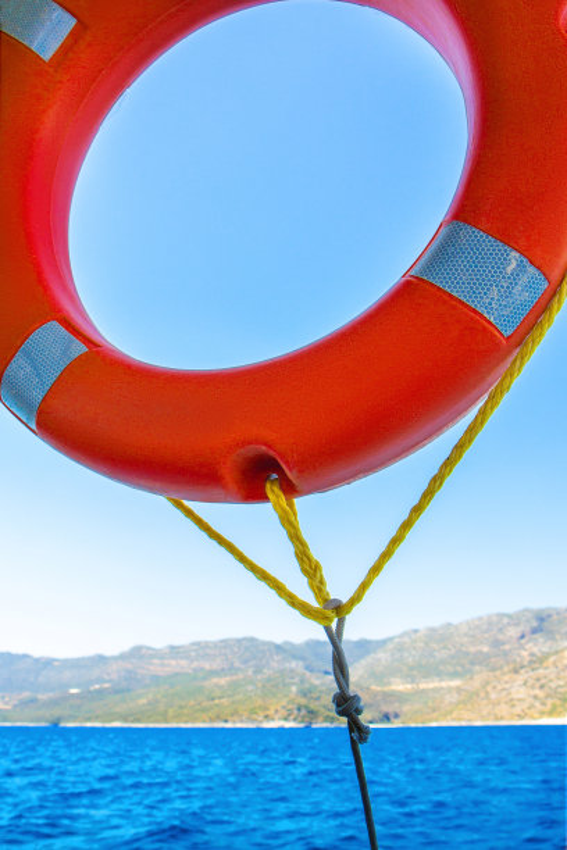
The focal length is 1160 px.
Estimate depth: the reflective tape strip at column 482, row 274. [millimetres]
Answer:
990 millimeters from the camera.
